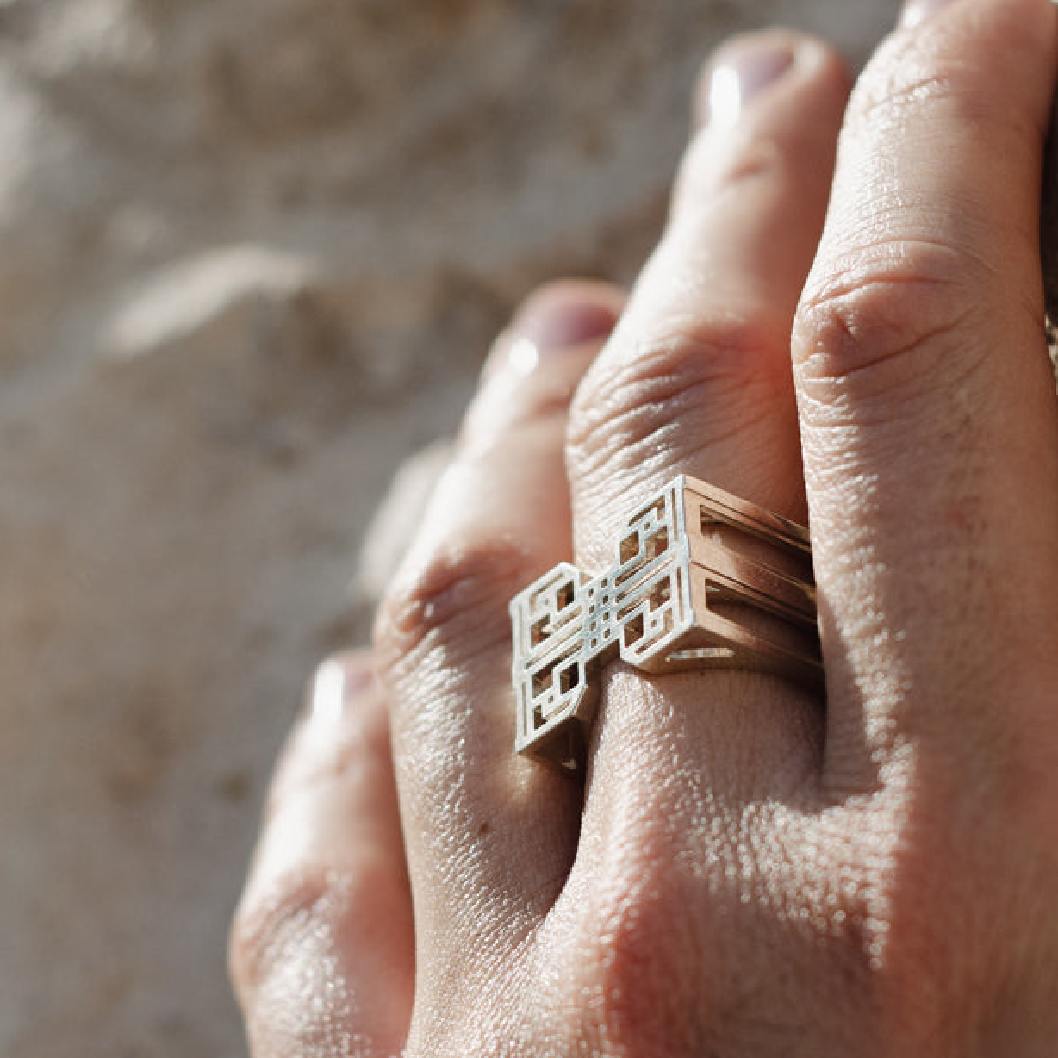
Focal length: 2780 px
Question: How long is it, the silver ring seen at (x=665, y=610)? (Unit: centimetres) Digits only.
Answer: 2.7

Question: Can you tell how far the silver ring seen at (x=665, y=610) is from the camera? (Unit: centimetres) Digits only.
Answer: 23.0

